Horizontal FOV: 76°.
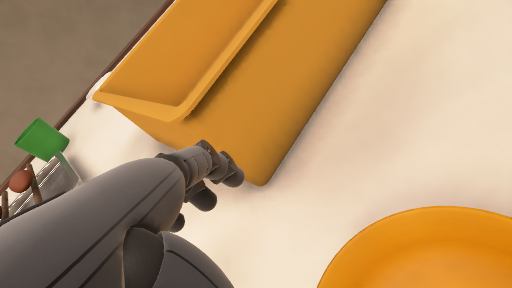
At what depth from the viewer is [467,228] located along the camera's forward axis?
0.18 metres

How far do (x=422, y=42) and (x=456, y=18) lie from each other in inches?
1.50

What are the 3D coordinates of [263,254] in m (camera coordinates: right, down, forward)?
(0.007, 0.101, 0.300)

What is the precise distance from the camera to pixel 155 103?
0.32m

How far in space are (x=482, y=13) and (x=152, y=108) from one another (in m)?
0.33

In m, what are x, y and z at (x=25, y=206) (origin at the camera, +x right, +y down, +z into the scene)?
(-0.578, 0.157, 0.820)

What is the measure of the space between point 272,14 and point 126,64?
1.047 ft

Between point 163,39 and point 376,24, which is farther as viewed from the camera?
point 163,39

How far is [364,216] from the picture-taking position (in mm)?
263

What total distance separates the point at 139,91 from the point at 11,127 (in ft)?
15.91

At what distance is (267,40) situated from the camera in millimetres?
317

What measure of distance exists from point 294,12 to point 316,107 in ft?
0.35

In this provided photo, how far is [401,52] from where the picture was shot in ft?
1.15

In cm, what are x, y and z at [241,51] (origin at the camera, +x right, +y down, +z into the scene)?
(-1.3, -8.5, 30.2)

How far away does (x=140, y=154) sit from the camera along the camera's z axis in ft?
1.99

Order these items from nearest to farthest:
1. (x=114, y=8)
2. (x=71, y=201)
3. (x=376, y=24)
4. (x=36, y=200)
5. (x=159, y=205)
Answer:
(x=71, y=201)
(x=159, y=205)
(x=376, y=24)
(x=36, y=200)
(x=114, y=8)

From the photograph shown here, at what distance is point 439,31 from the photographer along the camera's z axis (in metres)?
0.34

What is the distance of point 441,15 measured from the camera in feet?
1.14

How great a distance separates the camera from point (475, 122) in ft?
0.83

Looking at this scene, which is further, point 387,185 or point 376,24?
point 376,24

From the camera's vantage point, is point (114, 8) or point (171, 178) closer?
point (171, 178)

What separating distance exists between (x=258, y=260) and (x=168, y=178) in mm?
211

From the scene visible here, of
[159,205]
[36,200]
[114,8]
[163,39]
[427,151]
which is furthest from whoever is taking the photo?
[114,8]
